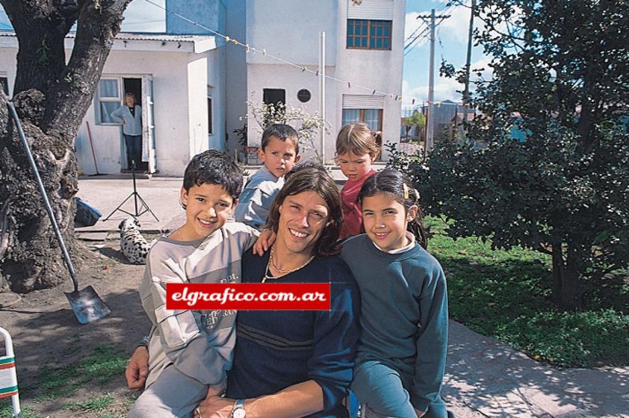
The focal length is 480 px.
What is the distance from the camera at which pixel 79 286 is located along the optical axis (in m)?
4.80

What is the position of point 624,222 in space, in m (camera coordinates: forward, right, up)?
(3.28, 2.13, -0.09)

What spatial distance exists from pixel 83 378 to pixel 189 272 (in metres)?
1.87

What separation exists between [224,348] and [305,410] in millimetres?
398

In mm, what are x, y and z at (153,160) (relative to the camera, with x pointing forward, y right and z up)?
(12352, -4182, 1265)

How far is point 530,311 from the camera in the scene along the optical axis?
4.25 meters

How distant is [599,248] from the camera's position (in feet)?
13.3

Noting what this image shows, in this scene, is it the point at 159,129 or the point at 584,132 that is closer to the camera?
the point at 584,132

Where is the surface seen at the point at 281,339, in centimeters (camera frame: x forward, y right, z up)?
(180, -12, -49)

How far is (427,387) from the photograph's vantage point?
6.03 feet

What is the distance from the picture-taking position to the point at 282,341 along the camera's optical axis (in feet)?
5.90

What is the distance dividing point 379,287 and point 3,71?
13349mm

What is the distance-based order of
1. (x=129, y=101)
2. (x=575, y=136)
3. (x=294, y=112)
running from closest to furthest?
(x=575, y=136), (x=129, y=101), (x=294, y=112)

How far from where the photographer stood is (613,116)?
154 inches

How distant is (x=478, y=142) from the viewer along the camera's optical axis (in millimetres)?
4223

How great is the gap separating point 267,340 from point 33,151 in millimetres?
3807

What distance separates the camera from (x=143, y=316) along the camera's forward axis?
4.22 meters

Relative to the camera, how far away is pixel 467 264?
577cm

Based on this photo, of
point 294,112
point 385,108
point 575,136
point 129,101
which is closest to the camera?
point 575,136

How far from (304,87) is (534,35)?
12.8m

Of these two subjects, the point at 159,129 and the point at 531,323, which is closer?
the point at 531,323

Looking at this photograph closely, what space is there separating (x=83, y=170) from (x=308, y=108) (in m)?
7.32

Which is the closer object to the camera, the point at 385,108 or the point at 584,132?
the point at 584,132
